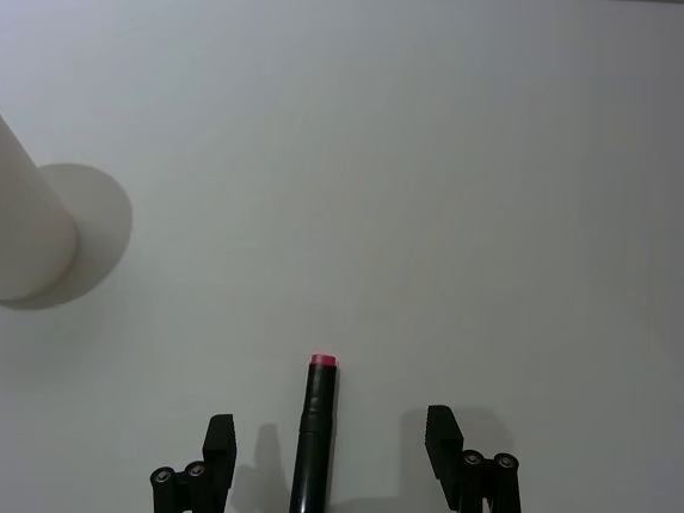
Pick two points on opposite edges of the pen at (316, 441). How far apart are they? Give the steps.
Real size ≈ 1.6 cm
Endpoints: (299, 439), (333, 443)
Apparent size = sqrt((333 - 299)^2 + (443 - 439)^2) = 34 px
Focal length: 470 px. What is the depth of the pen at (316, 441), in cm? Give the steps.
Depth = focal length * real size / apparent size = 470 * 1.6 / 34 = 22.1 cm
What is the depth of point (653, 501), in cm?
21.4
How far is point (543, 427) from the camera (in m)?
0.226
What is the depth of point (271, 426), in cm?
22.7
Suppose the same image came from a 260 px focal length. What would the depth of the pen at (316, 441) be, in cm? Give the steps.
Depth = focal length * real size / apparent size = 260 * 1.6 / 34 = 12.2 cm
